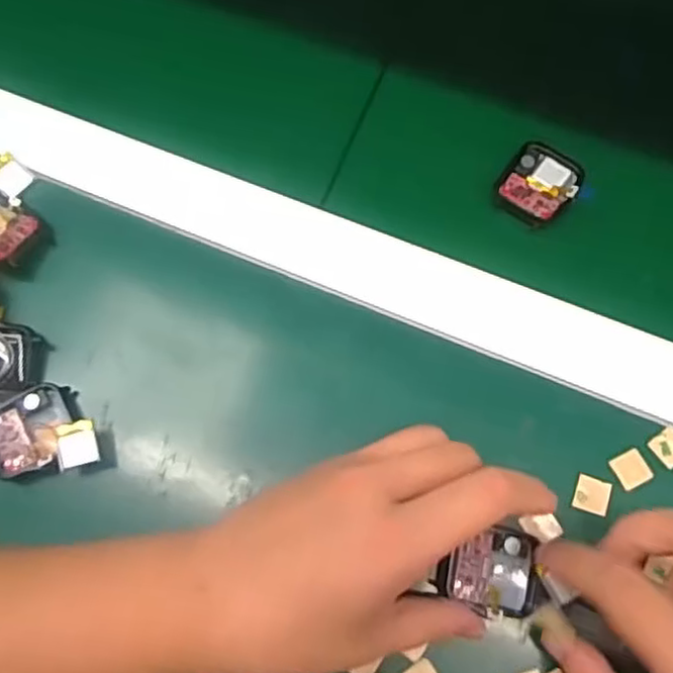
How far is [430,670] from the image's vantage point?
11.92 inches

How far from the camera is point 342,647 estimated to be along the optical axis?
0.27 meters

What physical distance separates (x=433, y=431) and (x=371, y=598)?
0.08 m

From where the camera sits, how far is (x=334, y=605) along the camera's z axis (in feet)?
0.83

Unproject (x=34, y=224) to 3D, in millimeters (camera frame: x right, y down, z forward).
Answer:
(-160, -59, 359)

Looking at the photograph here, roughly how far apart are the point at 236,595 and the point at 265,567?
0.01 metres

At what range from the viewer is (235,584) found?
251 mm

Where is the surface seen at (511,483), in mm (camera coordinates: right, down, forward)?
(65, 55, 258)

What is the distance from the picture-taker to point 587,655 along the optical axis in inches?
11.15

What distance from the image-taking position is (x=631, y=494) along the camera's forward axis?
32.5cm

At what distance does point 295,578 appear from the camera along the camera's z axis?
0.809ft

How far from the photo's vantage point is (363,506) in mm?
256

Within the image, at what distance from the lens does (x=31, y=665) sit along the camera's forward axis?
25.4 cm

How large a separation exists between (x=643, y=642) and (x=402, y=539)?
0.09m

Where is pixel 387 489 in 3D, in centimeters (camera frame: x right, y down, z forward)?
(1.9, 5.8, 26.1)

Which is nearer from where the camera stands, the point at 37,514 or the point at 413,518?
the point at 413,518

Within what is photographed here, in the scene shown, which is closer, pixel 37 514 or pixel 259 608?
pixel 259 608

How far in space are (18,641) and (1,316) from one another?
167 millimetres

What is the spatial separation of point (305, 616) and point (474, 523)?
0.07 metres

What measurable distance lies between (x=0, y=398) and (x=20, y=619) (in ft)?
0.38
